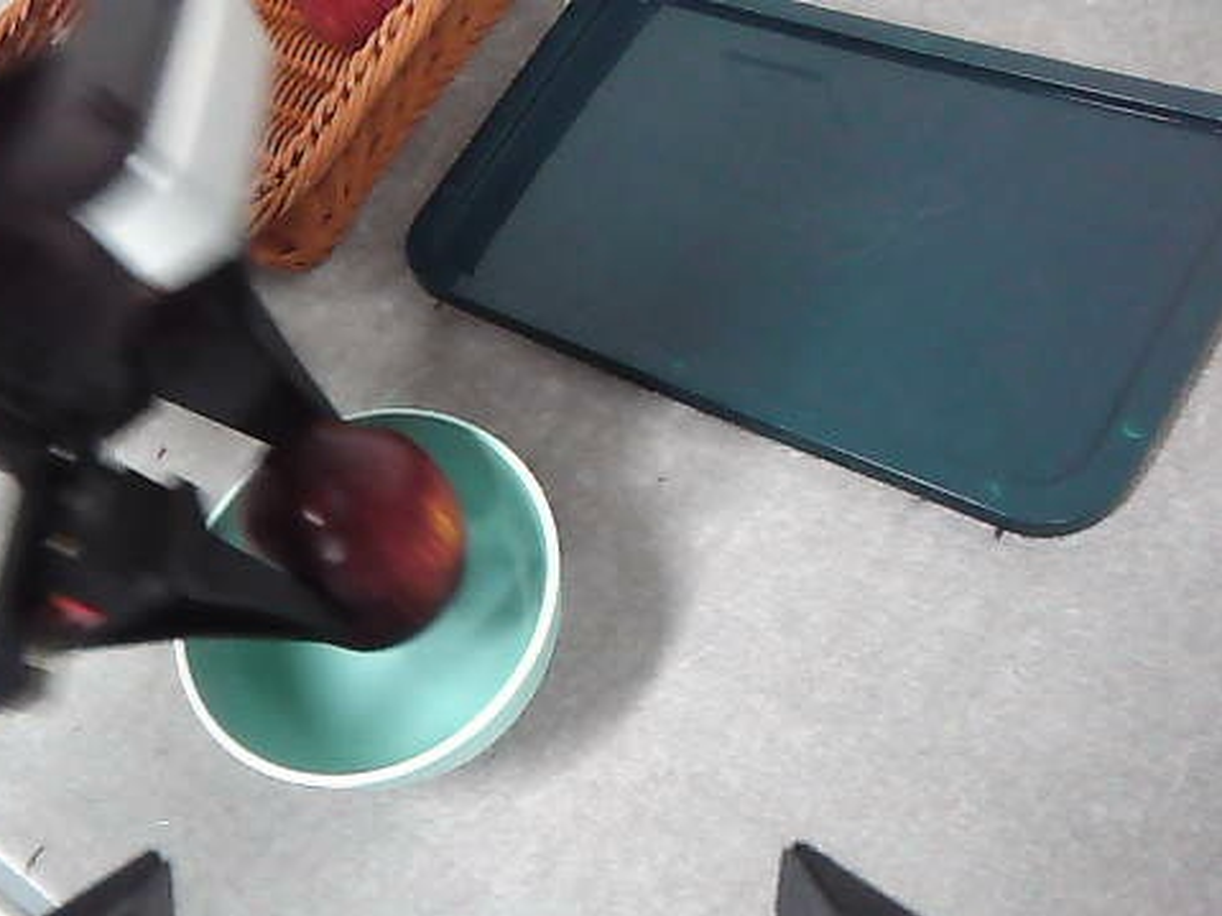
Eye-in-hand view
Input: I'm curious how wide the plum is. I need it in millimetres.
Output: 58 mm
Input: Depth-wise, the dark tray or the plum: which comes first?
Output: The plum
